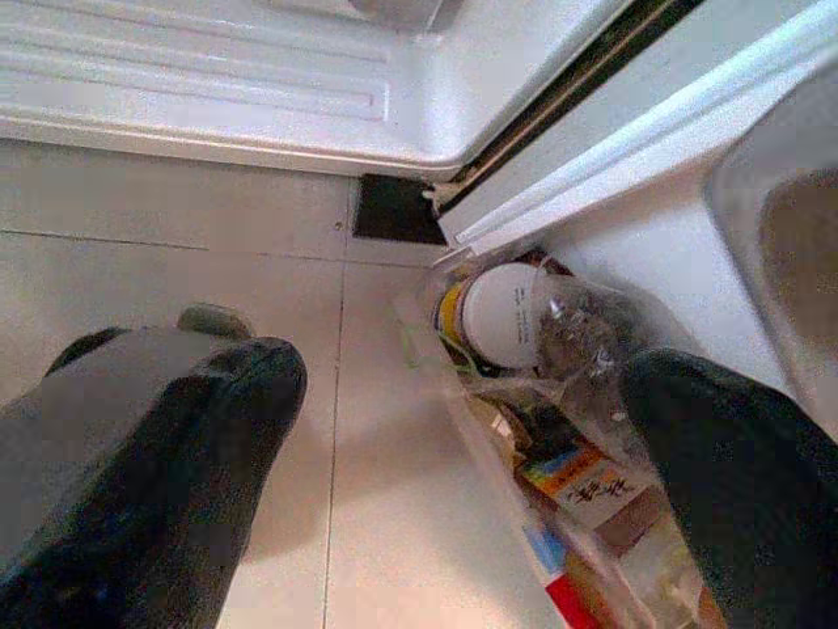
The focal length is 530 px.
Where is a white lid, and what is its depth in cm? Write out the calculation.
Pixel: (499, 321)
Endpoints: (498, 364), (501, 266)
Apparent size = √((501 − 498)² + (364 − 266)²) = 98 px
True size ≈ 7.4 cm
Distance from the camera = focal length × true size / apparent size = 530 × 7.4 / 98 = 40.0 cm
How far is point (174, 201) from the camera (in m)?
0.55
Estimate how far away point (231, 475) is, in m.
0.07
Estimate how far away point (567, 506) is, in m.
0.32
